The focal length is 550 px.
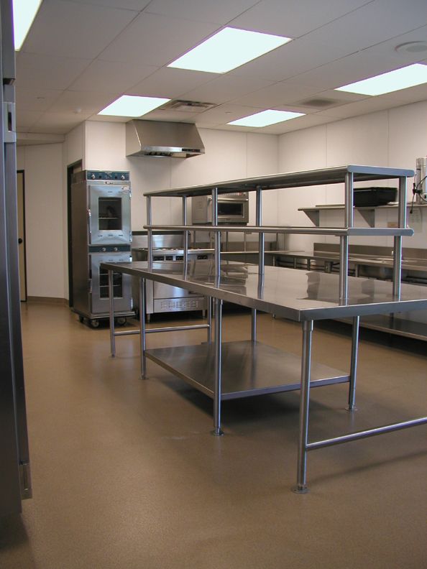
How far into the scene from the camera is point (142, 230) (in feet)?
23.4

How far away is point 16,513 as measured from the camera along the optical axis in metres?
2.12

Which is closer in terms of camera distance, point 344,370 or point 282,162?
point 344,370

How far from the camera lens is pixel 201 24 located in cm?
352

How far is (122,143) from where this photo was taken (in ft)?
22.6

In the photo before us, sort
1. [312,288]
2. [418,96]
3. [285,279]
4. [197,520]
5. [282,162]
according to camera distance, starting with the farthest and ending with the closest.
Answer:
1. [282,162]
2. [418,96]
3. [285,279]
4. [312,288]
5. [197,520]

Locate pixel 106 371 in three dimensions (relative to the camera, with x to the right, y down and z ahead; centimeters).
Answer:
(-86, 70, 440)

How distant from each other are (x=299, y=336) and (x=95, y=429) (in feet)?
9.98

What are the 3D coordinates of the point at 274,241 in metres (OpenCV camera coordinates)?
(0.88, -0.63, 7.91)

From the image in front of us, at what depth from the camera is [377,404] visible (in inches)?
141

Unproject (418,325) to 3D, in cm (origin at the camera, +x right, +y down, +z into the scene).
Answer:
(192, 39, 515)

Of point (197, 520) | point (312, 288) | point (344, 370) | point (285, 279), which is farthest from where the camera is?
point (344, 370)

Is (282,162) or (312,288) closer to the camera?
(312,288)

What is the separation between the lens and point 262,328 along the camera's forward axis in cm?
624

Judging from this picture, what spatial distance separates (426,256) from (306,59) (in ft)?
7.86

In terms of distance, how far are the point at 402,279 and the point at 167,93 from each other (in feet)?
9.70

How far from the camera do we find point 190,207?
7348 mm

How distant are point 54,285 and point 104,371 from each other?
411cm

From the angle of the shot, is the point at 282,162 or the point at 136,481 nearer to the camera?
the point at 136,481

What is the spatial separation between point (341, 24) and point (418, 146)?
8.15 ft

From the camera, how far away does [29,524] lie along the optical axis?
86.3 inches

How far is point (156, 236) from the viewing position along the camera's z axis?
7145 millimetres

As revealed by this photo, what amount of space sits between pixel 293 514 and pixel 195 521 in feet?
1.32
